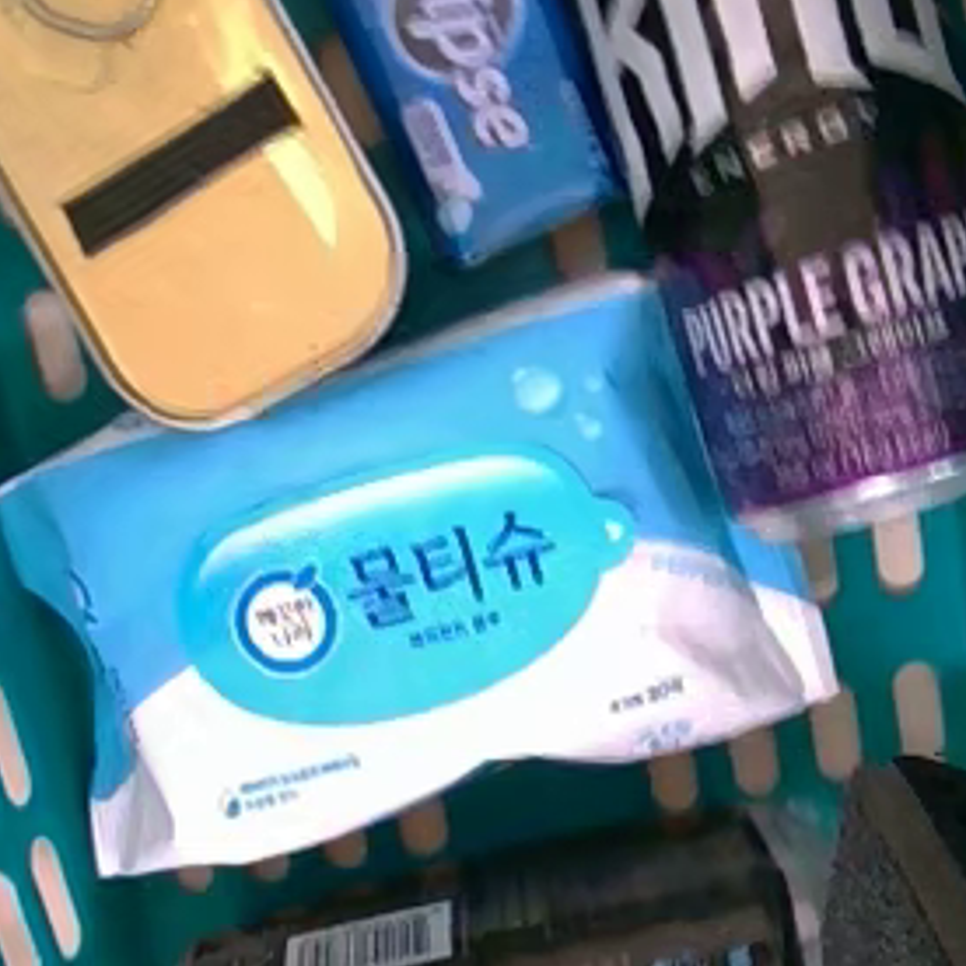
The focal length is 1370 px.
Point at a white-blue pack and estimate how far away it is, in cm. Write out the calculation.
Location: (456, 561)
Edge pixels: (354, 375), (468, 775)
Span in the image = sqrt((468 - 354)^2 + (775 - 375)^2) = 416 px
Physical span: about 7.5 cm
Distance = focal length * physical span / span in the image = 1370 * 7.5 / 416 = 24.7 cm
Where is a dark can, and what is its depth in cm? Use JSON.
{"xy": [792, 124], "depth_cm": 20.8}
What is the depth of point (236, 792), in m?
0.255
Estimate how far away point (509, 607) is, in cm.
24.4
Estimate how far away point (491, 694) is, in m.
0.247
